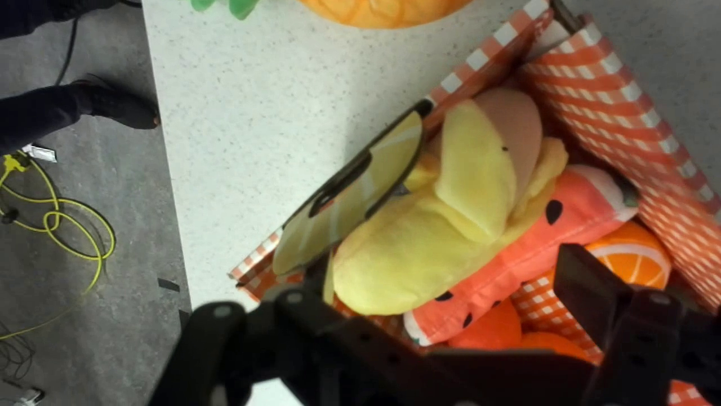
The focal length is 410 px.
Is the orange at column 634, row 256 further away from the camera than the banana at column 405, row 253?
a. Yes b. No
a
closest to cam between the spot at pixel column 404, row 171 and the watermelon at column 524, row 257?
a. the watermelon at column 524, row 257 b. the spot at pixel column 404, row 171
b
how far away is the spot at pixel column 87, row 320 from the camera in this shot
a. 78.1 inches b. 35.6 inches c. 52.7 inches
a
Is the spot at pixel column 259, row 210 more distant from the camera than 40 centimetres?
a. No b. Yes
a
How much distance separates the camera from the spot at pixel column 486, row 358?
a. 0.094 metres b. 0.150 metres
a
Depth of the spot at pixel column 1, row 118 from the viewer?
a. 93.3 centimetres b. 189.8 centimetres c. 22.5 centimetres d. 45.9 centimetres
a
